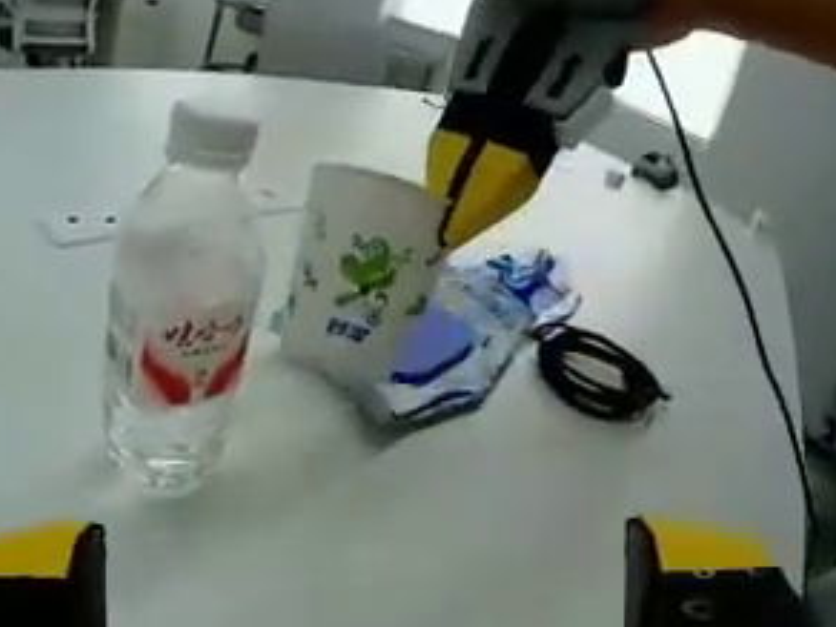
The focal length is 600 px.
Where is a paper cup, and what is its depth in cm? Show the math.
Pixel: (365, 267)
Opposite edges: (297, 261), (427, 294)
Apparent span = √((427 − 297)² + (294 − 261)²) = 134 px
True span ≈ 5.6 cm
Depth = focal length × true span ÷ apparent span = 600 × 5.6 ÷ 134 = 25.1 cm
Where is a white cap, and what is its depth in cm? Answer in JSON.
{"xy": [213, 138], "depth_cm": 19.7}
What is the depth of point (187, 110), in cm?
19.6
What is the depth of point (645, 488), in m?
0.360
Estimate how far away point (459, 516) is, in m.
0.301
